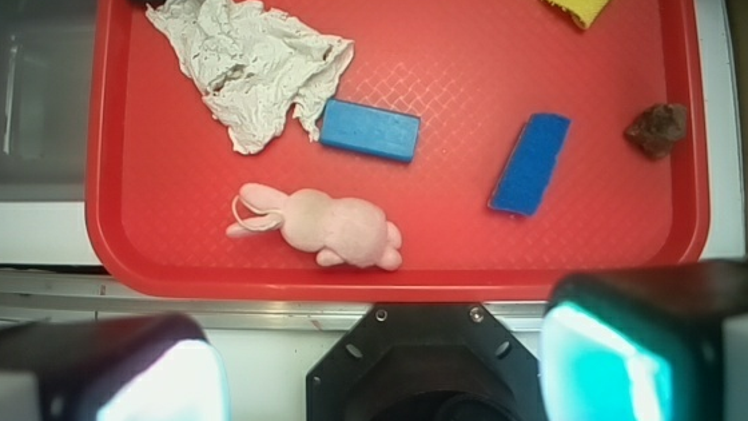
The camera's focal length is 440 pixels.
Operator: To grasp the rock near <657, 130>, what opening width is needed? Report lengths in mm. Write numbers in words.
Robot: Thirty-eight millimetres.
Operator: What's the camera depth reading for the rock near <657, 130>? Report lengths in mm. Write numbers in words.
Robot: Two hundred seventy-three millimetres.
